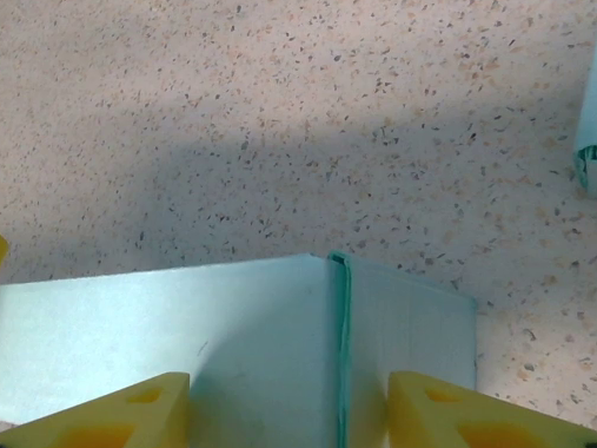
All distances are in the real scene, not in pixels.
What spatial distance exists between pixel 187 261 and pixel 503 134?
162 mm

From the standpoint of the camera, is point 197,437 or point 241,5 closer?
point 197,437

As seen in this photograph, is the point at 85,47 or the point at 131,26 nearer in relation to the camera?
the point at 131,26

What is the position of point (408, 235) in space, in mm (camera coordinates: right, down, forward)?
(43, 4, 183)

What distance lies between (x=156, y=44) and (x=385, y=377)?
0.890 ft

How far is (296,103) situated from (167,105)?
0.312 feet

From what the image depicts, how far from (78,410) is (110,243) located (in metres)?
0.227

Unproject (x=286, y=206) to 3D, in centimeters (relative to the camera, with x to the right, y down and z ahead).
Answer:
(-0.6, -0.8, 21.7)

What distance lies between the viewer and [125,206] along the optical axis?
0.282 metres

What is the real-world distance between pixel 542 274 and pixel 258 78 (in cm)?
16.3

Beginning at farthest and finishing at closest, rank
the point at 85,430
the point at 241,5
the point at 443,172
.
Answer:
the point at 241,5 → the point at 443,172 → the point at 85,430

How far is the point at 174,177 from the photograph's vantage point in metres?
0.262

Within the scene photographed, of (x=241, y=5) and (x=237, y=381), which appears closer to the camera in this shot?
(x=237, y=381)

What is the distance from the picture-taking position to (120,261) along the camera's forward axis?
10.81 inches

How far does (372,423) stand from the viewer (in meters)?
0.091

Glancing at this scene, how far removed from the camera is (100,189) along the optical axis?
29.9 cm

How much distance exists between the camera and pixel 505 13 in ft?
0.587

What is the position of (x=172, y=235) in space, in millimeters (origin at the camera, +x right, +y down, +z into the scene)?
(-70, 6, 255)

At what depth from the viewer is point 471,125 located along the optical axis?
0.178 meters

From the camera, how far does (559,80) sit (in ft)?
0.539

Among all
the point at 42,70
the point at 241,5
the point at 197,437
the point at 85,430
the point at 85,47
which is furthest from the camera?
the point at 42,70

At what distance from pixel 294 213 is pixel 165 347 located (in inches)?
4.75

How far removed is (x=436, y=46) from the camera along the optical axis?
0.628 ft
